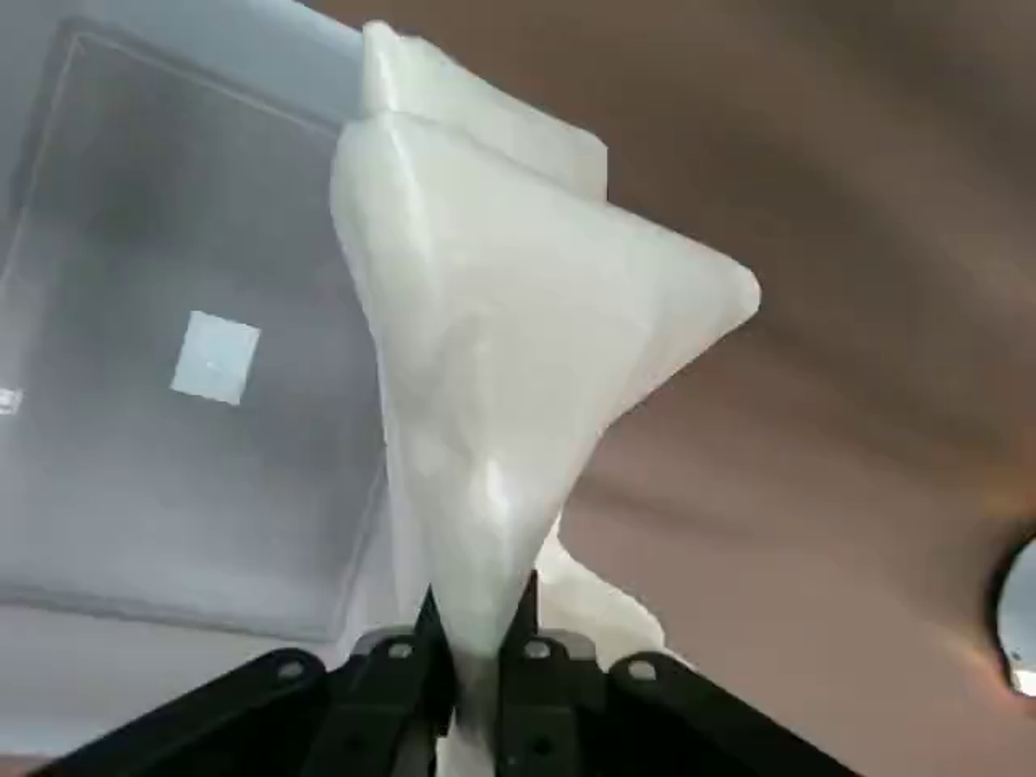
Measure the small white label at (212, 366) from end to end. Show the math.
Physical size ≈ 4.5 cm
Endpoints: (204, 397), (226, 320)
Size in pixels = √((226 - 204)² + (397 - 320)²) = 80 px
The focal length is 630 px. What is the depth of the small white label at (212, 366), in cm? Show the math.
Depth = focal length × physical size / size in pixels = 630 × 4.5 / 80 = 35.4 cm
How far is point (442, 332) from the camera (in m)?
0.133
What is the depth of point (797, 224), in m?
0.459
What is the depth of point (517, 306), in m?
0.141
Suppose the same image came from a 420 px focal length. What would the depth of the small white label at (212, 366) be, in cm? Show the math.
Depth = focal length × physical size / size in pixels = 420 × 4.5 / 80 = 23.6 cm
